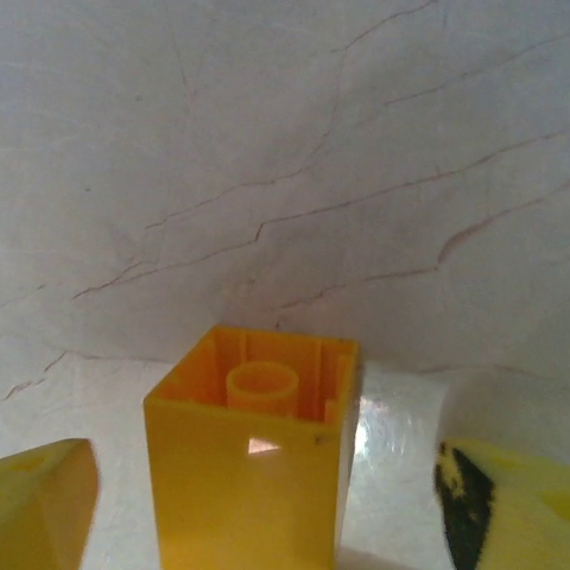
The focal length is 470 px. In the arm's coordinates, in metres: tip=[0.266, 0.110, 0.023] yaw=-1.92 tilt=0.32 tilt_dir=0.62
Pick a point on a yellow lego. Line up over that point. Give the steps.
Yellow lego: at (252, 420)
Spot straight below the gripper: (265, 462)
Gap right in the image ~ 0.002 m
Gap up in the image ~ 0.020 m
Image right, in the arm's axes = (cos(yaw), sin(yaw)) = (cos(-1.92), sin(-1.92)) = (-0.342, -0.940)
Image up, in the arm's axes = (-sin(yaw), cos(yaw)) = (0.940, -0.342)
Move = gap right * image right + gap up * image up = 0.002 * (-0.342, -0.940) + 0.020 * (0.940, -0.342) = (0.018, -0.009) m
New position = tip + move = (0.266, 0.110) + (0.018, -0.009) = (0.284, 0.101) m
Distance to move = sqrt(0.018**2 + (-0.009)**2) = 0.02012 m
Already lined up (within 0.02 m)? 0.02012 >= 0.02, so no
